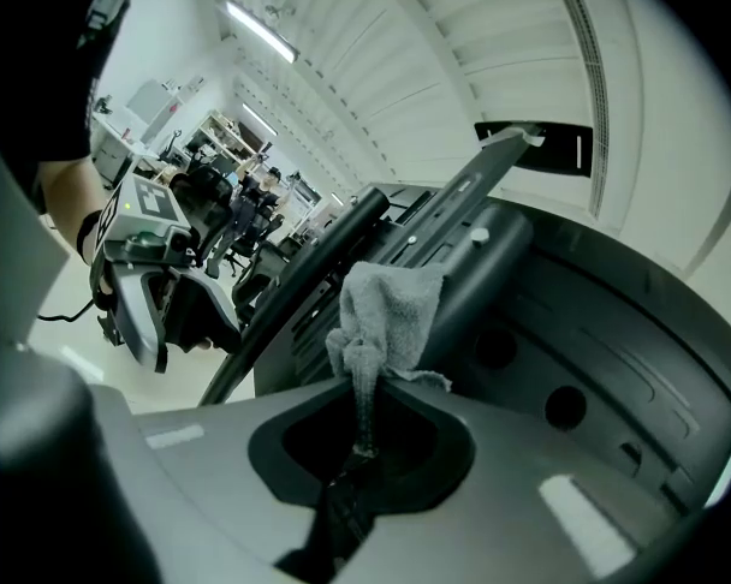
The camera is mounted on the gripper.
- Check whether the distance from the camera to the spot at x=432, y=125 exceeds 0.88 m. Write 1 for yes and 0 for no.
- 1
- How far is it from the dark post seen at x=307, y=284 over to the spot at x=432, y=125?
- My estimate is 2.06 m.
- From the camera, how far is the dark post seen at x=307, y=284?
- The camera is 0.28 m from the dark post seen at x=307, y=284.
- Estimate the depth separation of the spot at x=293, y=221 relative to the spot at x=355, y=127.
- I'd say 2.94 m.
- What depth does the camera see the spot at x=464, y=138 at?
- About 1.08 m from the camera.
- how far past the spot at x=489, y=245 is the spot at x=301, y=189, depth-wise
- Around 4.63 m deeper.
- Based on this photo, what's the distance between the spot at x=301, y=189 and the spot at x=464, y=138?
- It comes to 4.89 m.
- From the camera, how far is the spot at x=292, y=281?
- That's 0.28 m.
